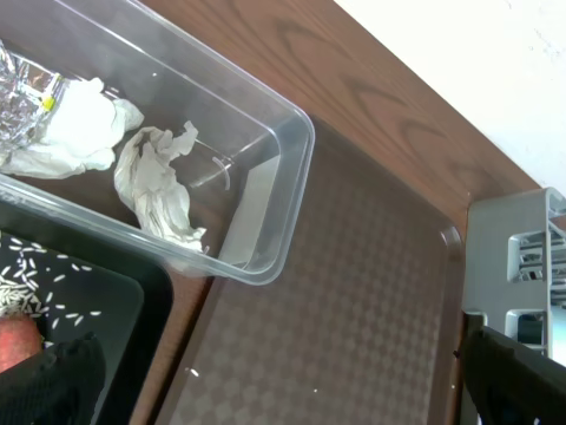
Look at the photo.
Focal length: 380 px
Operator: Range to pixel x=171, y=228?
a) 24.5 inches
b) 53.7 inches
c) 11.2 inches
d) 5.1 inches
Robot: c
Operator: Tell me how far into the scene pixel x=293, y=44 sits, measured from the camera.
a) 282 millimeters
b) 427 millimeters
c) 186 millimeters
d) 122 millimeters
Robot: b
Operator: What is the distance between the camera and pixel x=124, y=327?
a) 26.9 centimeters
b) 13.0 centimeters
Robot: a
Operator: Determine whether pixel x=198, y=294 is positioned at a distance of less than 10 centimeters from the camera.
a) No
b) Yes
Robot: a
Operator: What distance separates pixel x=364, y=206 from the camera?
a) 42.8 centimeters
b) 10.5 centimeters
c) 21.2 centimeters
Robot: a
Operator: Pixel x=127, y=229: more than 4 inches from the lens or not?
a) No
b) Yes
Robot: b
